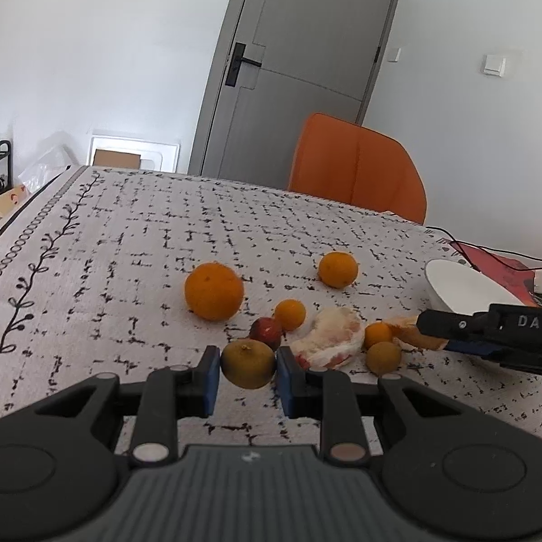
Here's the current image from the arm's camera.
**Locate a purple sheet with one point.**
I don't see the purple sheet anywhere in the frame.

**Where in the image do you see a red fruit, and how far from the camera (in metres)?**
x=266, y=332, 0.214 m

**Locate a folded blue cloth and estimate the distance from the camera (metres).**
I don't see any folded blue cloth in this image.

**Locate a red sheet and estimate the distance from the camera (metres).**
x=493, y=265, 0.615 m

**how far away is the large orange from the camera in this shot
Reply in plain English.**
Approximately 0.226 m.

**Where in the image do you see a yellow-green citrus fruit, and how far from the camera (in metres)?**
x=247, y=362, 0.128 m

